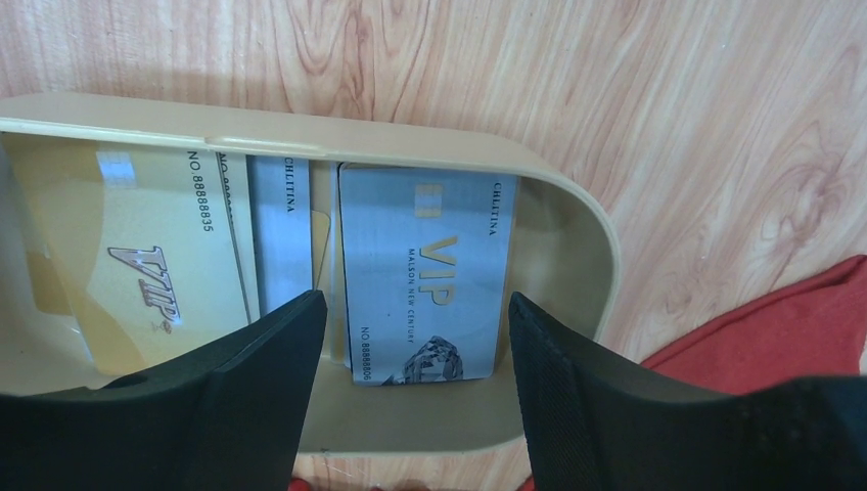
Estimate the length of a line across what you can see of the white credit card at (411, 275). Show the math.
Real size: about 5.4 cm
Edge pixels: (346, 275), (504, 275)
Apparent size = 504 - 346 = 158 px
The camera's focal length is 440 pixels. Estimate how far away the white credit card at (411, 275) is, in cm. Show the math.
Depth = focal length * real size / apparent size = 440 * 5.4 / 158 = 15.0 cm
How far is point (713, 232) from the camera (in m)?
0.171
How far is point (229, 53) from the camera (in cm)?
12.4
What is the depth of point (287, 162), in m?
0.132
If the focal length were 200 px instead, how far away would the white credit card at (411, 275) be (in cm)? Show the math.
Depth = focal length * real size / apparent size = 200 * 5.4 / 158 = 6.8 cm
